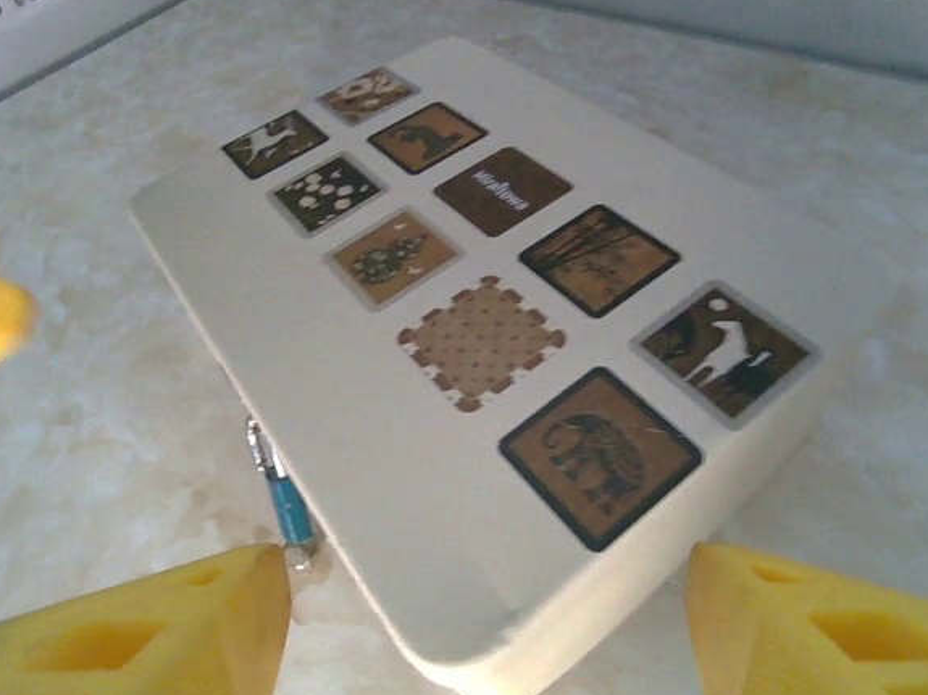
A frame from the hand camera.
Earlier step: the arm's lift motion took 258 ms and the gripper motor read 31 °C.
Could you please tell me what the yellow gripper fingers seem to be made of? They look like plastic.
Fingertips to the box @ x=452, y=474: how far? The distance separating the box @ x=452, y=474 from the fingertips is 73mm.
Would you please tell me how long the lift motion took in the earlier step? 258 ms
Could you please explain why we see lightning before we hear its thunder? Light travels much faster through air than sound does.
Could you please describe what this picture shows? A pale, box-like object decorated with brown and black square pictures of animals and plants sits on a mottled surface, with a teal and silver item partly hidden beside it and yellow gripper fingers at the bottom edge.
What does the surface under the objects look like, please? It is a light beige and grey surface with a mottled, marble-like pattern.
